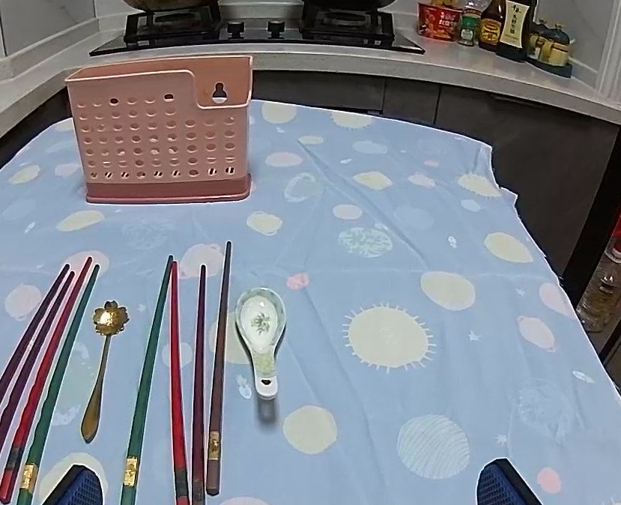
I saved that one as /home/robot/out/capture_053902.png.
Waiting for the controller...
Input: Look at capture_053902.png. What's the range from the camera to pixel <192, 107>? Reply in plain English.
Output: I'd say 42.6 cm.
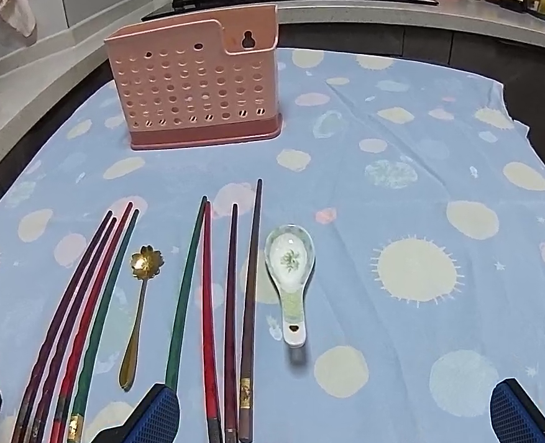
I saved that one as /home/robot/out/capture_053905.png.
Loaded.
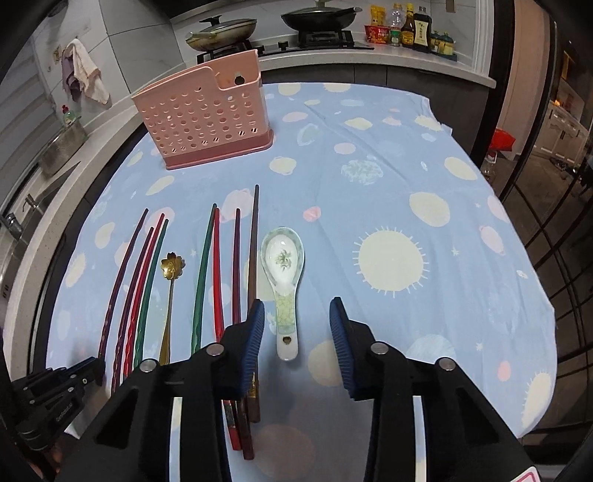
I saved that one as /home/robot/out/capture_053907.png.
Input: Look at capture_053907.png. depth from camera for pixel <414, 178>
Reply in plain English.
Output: Looks like 24.4 cm.
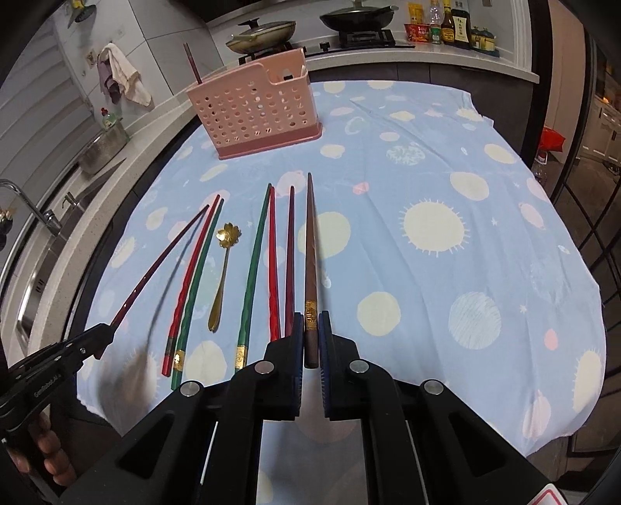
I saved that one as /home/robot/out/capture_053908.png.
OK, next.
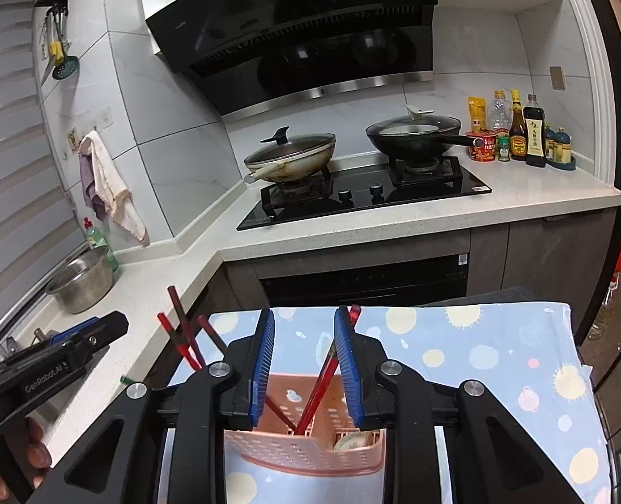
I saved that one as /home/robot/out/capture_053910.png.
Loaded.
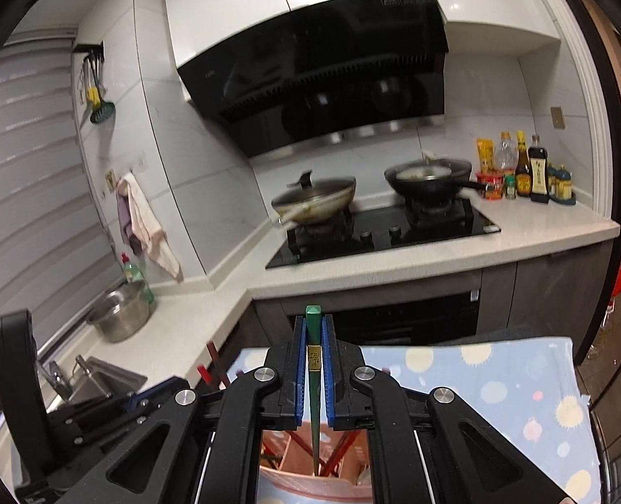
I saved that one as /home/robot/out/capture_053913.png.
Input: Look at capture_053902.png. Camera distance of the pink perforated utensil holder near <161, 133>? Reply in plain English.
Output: Looks like 43.7 cm.
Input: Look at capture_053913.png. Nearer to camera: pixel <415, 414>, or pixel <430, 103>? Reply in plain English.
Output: That's pixel <415, 414>.
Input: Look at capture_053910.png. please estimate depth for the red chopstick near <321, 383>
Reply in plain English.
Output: 21.0 cm.
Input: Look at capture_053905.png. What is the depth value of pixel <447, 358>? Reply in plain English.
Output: It's roughly 21.3 cm from the lens.
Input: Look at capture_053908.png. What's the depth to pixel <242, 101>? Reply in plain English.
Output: That's 28.1 cm.
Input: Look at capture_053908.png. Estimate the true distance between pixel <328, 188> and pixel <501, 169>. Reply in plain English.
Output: The distance is about 23.4 cm.
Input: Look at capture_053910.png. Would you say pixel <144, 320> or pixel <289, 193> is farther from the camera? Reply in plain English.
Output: It would be pixel <289, 193>.
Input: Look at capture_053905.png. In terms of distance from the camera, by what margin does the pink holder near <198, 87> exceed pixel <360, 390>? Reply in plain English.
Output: 18.4 cm behind.
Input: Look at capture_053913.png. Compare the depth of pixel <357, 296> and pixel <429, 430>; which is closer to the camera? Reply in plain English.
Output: Pixel <429, 430> is closer.
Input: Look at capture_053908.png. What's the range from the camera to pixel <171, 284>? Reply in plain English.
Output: Maybe 23.8 cm.
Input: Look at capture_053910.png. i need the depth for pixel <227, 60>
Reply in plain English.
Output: 77.3 cm.
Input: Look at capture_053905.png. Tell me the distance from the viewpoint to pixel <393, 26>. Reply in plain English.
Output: The camera is 78.0 cm from pixel <393, 26>.
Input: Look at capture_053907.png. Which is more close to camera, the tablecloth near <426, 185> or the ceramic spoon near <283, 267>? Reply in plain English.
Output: The ceramic spoon is closer.
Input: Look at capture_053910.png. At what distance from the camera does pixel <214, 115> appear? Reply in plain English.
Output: 103.6 cm from the camera.
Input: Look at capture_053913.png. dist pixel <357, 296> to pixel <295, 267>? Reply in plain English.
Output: Roughly 21.2 cm.
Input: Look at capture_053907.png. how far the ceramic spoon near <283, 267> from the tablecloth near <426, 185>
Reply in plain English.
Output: 19.4 cm or so.
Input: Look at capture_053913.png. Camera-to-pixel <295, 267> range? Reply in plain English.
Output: Around 78.0 cm.
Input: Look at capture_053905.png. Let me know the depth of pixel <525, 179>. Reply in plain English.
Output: Roughly 34.8 cm.
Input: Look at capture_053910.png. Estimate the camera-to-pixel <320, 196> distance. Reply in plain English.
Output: Roughly 87.2 cm.
